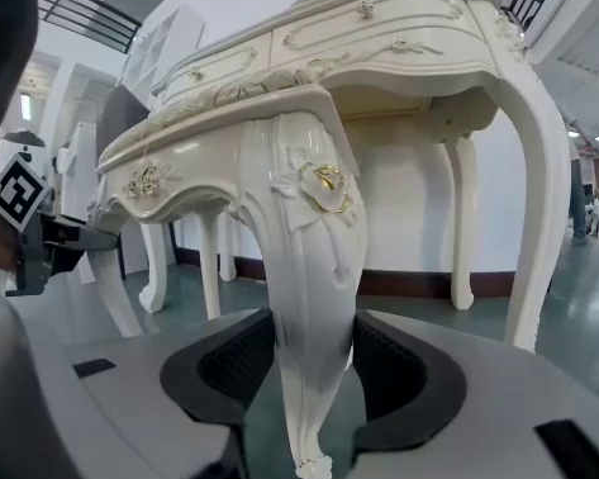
### Quick one: depth of the point at x=231, y=228?
83.7cm

### How far from the point at x=447, y=183 is the point at x=158, y=257?
96.9cm

### Depth reading at the point at x=348, y=69?
21.5cm

